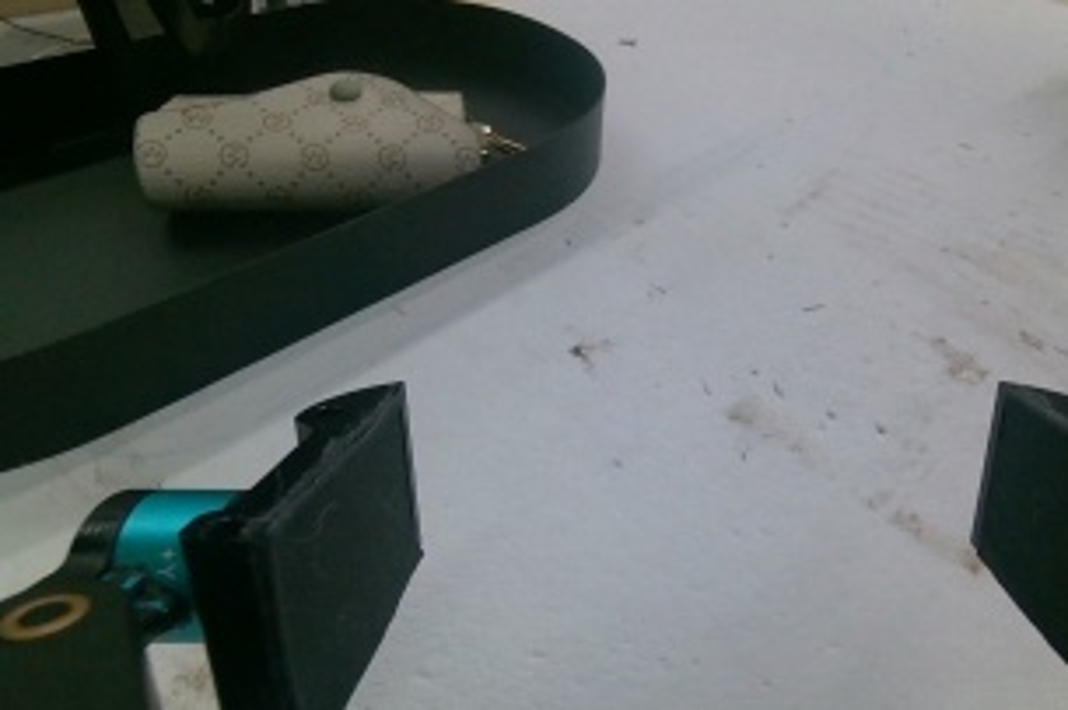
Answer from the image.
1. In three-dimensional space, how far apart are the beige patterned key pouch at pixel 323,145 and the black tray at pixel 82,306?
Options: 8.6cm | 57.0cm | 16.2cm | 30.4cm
8.6cm
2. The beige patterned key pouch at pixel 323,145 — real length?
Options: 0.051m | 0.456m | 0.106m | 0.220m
0.106m
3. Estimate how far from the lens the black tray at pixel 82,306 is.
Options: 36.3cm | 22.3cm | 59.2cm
22.3cm
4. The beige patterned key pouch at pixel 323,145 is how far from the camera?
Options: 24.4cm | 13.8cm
24.4cm
